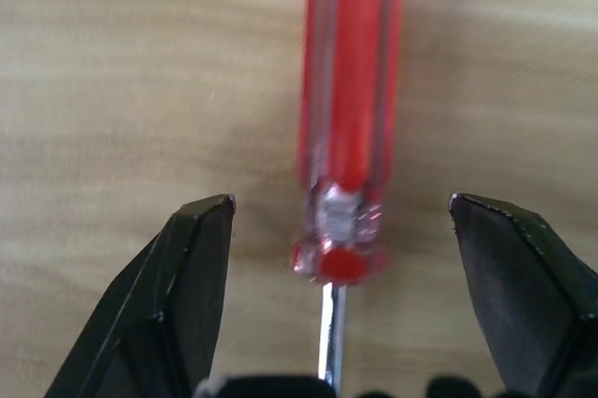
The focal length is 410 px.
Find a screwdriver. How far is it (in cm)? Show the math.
Location: (346, 109)
Edge pixels: (298, 156), (391, 161)
Size in pixels = √((391 - 298)² + (161 - 156)²) = 93 px
Real size ≈ 2.3 cm
Depth = focal length × real size / size in pixels = 410 × 2.3 / 93 = 10.1 cm
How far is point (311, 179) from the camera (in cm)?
10.0
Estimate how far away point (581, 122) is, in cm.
11.5
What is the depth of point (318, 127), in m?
0.10
